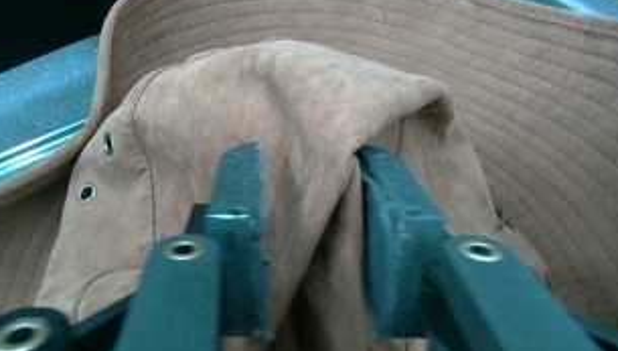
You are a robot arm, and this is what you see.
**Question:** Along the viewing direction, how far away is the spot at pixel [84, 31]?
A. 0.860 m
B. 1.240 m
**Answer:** B

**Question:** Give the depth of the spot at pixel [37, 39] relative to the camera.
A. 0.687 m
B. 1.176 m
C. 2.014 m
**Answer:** B

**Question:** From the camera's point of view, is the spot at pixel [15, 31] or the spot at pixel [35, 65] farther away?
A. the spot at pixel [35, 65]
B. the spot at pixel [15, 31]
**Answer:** A

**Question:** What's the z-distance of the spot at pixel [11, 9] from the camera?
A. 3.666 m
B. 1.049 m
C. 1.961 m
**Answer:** B

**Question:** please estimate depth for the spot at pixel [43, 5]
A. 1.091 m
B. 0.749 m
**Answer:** A

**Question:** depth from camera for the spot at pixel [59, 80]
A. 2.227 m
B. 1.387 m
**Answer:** B

